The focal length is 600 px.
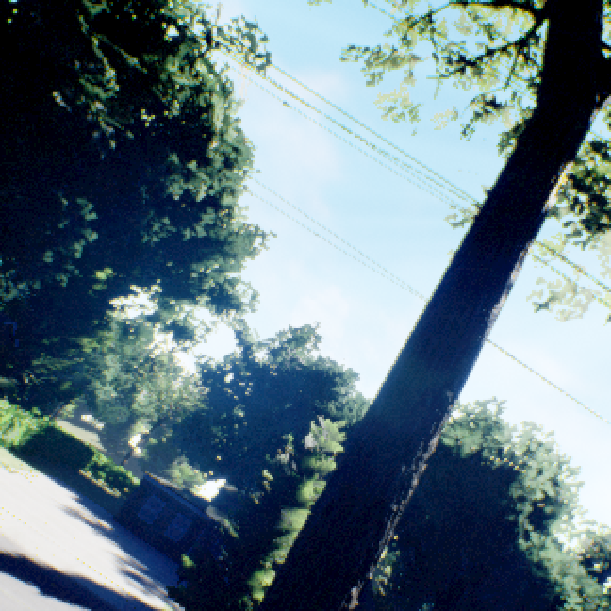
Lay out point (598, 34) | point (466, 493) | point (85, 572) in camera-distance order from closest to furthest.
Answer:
point (598, 34), point (85, 572), point (466, 493)

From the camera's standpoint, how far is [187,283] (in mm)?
54014

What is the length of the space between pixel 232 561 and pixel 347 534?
17866mm

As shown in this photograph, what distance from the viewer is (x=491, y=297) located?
439 cm

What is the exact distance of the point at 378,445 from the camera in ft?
12.7

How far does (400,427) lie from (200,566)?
18.0 m

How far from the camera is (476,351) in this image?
4.29m

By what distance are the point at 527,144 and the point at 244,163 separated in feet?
137

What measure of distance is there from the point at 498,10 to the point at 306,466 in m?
15.5

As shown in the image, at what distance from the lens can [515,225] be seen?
4661mm

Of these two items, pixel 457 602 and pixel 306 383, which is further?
pixel 306 383

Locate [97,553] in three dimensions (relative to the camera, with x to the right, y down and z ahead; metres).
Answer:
(-8.16, 9.76, 22.83)

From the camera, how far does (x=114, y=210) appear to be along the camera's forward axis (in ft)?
143

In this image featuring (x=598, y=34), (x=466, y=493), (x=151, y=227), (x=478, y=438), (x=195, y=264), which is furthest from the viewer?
(x=195, y=264)

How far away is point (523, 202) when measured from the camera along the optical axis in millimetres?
4752

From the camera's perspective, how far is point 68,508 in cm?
2936

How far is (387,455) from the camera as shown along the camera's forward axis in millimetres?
3833

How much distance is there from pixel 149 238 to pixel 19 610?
3434 cm

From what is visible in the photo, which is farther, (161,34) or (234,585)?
(161,34)

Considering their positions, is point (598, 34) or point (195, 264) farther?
point (195, 264)

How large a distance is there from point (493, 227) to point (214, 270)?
5158cm

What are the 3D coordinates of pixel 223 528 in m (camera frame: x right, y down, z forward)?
(-2.96, 8.13, 21.07)

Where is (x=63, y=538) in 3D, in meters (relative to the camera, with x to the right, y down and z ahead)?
(-8.89, 8.61, 21.52)
